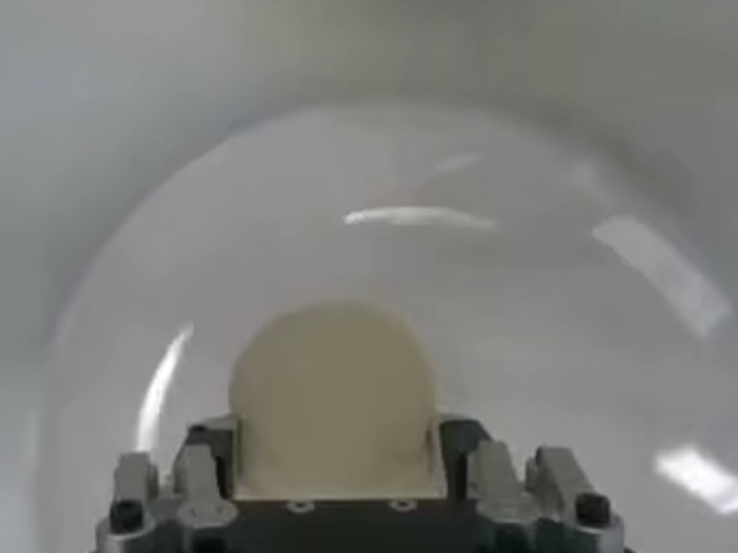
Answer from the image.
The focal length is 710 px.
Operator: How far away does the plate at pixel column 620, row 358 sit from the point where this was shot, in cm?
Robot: 32.1
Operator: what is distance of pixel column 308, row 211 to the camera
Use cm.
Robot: 30.4
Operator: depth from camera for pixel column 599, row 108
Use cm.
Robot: 32.0
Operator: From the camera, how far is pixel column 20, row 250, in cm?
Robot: 29.7
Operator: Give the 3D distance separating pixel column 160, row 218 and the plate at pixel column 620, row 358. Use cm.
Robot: 21.0
